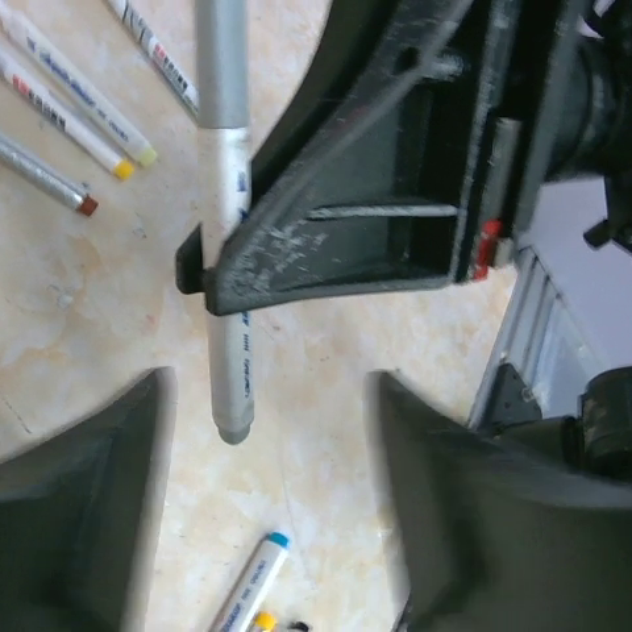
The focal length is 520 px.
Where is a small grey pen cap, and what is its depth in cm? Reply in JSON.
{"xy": [221, 19], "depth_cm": 11.3}
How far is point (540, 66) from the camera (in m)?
0.139
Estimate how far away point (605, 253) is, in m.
0.589
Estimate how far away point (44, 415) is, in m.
0.214
